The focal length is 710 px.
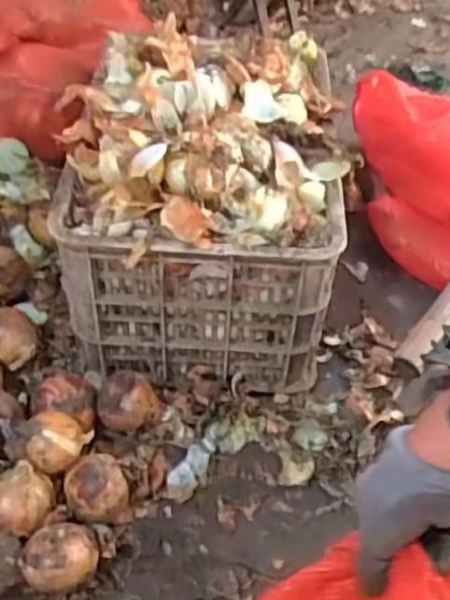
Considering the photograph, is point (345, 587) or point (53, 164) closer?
point (345, 587)

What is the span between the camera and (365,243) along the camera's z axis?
1.228 meters

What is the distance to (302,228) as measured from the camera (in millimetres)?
843

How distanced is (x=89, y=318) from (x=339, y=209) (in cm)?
34.9

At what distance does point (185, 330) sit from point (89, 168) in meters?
0.237

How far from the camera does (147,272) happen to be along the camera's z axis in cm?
86.9

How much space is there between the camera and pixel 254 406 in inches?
37.99

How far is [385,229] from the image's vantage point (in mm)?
1230

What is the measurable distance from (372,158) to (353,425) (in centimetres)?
61.1

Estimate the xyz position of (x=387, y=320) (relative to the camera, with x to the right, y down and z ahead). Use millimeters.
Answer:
(259, 33, 1113)

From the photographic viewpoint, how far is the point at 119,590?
2.643 ft

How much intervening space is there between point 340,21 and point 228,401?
122.4 centimetres

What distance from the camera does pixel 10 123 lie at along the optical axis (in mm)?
1194

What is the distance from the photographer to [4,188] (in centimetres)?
119.9

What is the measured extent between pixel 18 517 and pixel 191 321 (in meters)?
0.316

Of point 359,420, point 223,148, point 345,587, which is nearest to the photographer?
point 345,587

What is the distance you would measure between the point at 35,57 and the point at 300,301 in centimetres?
64.5

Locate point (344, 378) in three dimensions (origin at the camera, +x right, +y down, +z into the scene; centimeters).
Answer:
(17.7, 11.6, 103.1)

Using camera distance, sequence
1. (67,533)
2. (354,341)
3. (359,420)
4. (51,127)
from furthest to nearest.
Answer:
(51,127) → (354,341) → (359,420) → (67,533)

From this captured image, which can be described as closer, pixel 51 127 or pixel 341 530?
pixel 341 530

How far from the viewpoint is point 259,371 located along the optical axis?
0.984 metres

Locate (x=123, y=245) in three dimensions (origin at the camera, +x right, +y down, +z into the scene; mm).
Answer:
(-116, -61, 821)
